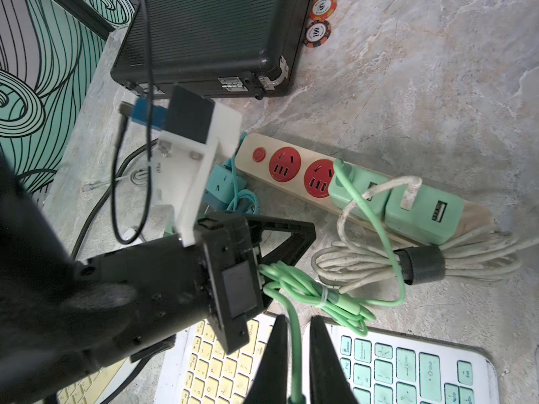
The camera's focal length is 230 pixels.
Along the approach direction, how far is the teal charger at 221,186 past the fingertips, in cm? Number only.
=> 18.2
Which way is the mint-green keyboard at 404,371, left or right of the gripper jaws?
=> right
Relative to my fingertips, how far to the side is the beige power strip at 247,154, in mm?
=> 59 left
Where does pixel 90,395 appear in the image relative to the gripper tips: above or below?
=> below
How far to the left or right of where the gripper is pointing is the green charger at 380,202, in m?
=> 0.056 right
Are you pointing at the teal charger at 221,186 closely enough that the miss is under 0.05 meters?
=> no
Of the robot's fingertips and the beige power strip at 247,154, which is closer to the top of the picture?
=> the beige power strip at 247,154
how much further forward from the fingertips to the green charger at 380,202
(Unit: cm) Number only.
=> 7.4
